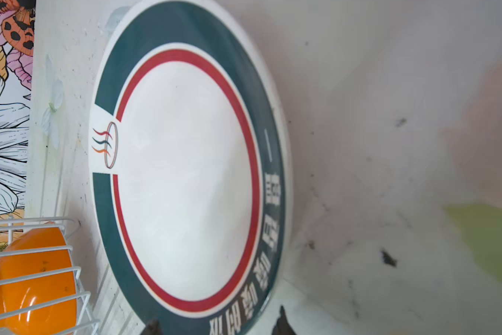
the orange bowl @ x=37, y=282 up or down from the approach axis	down
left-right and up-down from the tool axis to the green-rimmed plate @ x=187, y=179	left by 15 mm; up by 30 mm
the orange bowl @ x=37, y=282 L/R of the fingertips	left
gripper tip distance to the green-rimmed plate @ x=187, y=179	74 mm
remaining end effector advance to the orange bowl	107 mm
